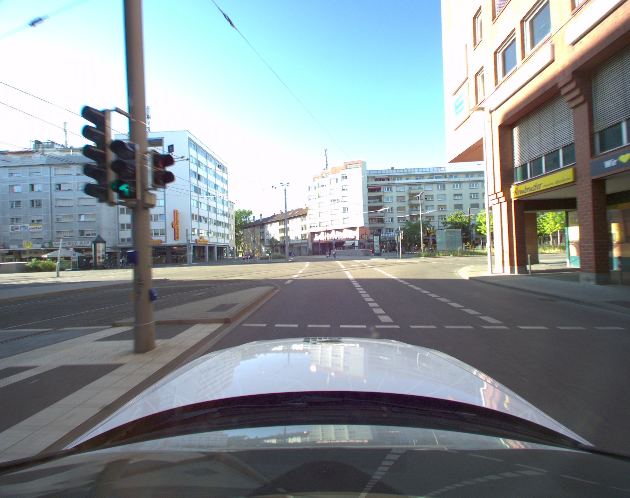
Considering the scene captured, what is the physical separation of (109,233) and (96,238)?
795cm

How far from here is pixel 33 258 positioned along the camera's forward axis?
42330 mm

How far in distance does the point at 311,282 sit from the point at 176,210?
4302cm

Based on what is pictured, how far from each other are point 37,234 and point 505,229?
6729cm

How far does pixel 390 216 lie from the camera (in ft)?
206

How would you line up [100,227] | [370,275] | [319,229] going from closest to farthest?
[370,275], [100,227], [319,229]

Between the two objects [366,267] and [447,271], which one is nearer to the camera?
[447,271]

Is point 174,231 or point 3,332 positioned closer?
point 3,332

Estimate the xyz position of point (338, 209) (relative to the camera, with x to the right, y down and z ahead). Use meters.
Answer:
(5.20, -10.11, 63.26)

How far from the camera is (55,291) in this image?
10430 millimetres

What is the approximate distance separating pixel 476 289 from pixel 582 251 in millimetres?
4050

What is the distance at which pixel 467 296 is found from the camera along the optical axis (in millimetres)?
7606

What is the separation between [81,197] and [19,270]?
14468 millimetres

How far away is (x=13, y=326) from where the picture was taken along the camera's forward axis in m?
5.49

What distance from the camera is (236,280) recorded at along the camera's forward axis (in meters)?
13.2

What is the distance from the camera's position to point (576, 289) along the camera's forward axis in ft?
24.9

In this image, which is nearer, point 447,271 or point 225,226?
point 447,271

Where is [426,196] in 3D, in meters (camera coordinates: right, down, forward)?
(28.32, -13.28, 62.53)

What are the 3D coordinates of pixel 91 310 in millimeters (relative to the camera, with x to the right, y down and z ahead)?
(-6662, 1831, 6909)

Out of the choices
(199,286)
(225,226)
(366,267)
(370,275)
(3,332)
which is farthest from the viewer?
(225,226)

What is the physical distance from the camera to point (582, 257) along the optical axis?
8.62m

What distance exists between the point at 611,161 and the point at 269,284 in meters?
13.1

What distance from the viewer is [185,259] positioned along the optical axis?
162 ft
